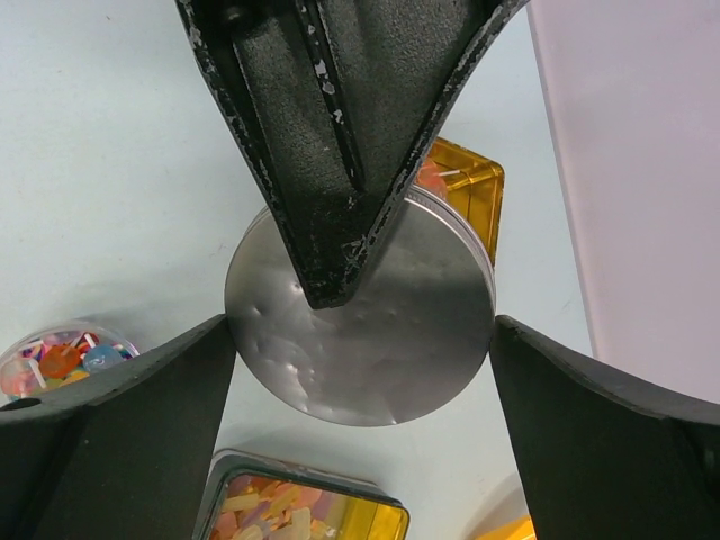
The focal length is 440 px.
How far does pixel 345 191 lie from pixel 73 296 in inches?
11.41

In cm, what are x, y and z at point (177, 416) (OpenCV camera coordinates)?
(-4.3, 3.5, 10.1)

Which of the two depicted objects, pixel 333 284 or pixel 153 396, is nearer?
pixel 153 396

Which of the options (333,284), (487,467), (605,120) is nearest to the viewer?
(333,284)

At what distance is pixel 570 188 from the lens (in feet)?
1.935

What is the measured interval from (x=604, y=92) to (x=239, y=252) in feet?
1.817

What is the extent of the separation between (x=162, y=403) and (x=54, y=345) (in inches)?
9.35

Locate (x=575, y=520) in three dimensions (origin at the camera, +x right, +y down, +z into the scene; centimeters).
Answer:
(4.3, 5.1, 8.6)

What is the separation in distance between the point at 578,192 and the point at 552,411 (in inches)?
22.23

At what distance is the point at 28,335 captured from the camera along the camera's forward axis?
0.298 metres

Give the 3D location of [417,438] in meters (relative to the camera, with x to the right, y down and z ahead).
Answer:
(0.058, 0.175, 0.447)

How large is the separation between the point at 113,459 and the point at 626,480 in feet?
0.284

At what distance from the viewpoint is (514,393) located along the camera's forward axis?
12.1 centimetres

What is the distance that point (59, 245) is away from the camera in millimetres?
308

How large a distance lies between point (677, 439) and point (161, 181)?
14.14 inches

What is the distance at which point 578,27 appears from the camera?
1.747 feet

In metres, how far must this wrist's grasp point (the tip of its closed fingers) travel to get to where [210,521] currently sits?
0.245

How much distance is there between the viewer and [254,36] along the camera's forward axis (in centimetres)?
9.3

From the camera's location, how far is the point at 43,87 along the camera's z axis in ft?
1.013

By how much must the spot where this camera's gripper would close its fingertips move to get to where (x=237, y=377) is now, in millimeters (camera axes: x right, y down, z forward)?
(-101, 74, 214)

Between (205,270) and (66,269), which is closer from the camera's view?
(66,269)

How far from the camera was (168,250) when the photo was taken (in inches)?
13.49

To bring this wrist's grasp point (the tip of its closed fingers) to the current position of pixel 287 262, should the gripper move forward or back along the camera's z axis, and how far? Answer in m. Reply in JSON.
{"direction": "back", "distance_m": 0.020}

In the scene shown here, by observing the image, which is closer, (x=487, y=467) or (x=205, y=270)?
(x=205, y=270)

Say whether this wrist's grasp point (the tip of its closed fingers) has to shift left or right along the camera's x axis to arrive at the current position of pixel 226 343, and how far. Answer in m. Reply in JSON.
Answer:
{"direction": "left", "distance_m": 0.041}

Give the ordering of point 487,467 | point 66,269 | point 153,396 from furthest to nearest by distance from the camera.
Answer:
point 487,467 → point 66,269 → point 153,396

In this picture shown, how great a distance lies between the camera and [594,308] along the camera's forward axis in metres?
0.596
